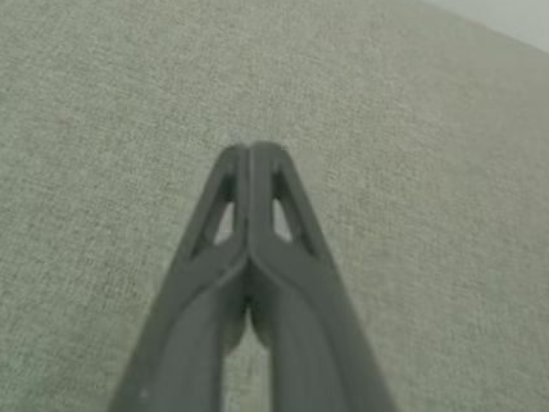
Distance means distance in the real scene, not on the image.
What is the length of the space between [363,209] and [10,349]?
5.11 inches

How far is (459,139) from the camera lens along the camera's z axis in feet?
0.951

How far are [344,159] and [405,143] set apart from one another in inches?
1.50

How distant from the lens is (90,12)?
25.2cm

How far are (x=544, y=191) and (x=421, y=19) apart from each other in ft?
0.496

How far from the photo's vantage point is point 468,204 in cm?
25.8

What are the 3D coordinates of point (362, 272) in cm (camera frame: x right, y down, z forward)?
(2.9, 2.2, 21.5)

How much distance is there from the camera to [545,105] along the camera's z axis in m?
0.357

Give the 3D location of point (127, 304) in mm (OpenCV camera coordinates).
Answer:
(-41, 28, 177)

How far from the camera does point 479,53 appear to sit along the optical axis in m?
0.377

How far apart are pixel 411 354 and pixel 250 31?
0.161 m

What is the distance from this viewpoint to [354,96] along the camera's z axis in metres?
0.281

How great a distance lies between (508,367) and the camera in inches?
8.42

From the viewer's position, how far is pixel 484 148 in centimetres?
29.3

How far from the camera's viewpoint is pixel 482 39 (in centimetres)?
40.5

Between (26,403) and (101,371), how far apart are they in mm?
20

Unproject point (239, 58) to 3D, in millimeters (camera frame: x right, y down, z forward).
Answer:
(-15, -64, 267)

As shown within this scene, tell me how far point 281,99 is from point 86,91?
0.081 metres
